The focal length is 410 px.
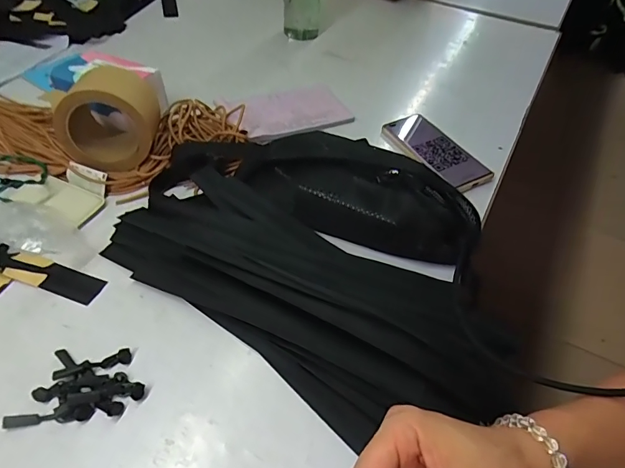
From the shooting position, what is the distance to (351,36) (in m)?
0.866

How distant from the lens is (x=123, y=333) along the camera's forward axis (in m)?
0.380

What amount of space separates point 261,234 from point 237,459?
0.730 ft

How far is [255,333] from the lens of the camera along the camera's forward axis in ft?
1.236

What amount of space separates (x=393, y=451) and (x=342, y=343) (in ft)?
0.452

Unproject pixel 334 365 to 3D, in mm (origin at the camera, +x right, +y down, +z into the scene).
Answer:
(20, 116, 360)

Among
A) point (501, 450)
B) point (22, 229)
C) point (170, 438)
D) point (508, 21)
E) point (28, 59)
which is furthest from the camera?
point (508, 21)

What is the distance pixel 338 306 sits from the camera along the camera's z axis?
0.393 meters

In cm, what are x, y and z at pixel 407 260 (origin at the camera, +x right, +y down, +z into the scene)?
(10.6, 2.9, 45.3)

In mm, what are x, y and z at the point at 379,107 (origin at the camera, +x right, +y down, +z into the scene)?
(158, -299, 959)

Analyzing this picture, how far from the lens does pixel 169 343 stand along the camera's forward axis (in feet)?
1.233

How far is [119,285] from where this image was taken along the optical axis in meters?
0.413

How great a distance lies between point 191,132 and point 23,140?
0.219 metres

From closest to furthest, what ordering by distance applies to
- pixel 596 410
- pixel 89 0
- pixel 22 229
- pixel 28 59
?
pixel 596 410, pixel 22 229, pixel 28 59, pixel 89 0

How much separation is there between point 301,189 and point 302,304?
13.3 centimetres

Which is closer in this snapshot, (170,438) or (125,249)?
(170,438)

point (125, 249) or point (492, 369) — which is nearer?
point (492, 369)

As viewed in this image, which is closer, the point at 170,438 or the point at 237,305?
the point at 170,438

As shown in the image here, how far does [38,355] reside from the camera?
35.8 centimetres

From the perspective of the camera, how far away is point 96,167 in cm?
49.7

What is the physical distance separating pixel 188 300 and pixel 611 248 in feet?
6.422

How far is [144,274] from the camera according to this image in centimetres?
41.5

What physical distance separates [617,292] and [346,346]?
6.466 ft
